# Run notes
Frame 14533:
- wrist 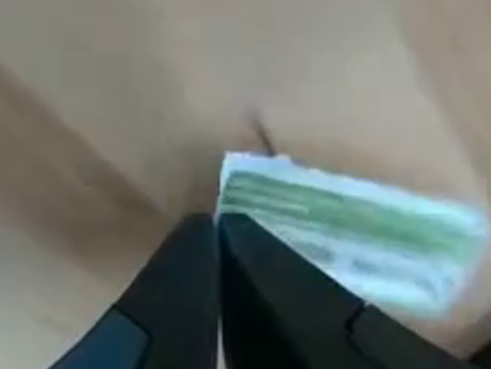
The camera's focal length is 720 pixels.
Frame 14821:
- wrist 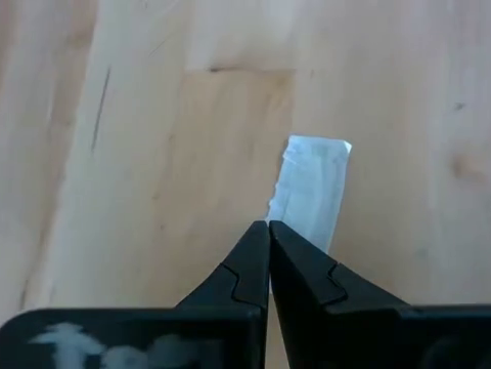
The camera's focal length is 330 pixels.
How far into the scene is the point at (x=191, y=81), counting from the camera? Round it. About 0.12 meters
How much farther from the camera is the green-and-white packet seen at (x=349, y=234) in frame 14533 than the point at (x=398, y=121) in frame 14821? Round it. 0.03 meters
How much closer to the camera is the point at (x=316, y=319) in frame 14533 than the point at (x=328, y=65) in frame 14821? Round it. 0.03 meters
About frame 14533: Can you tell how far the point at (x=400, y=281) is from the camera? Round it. About 0.14 meters
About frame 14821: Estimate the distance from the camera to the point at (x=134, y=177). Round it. About 0.12 meters
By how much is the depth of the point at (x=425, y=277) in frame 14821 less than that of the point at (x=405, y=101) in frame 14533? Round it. 0.02 meters
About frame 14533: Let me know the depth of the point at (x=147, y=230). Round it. About 0.11 meters
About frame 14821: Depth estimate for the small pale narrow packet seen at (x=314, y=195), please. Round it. About 0.10 meters
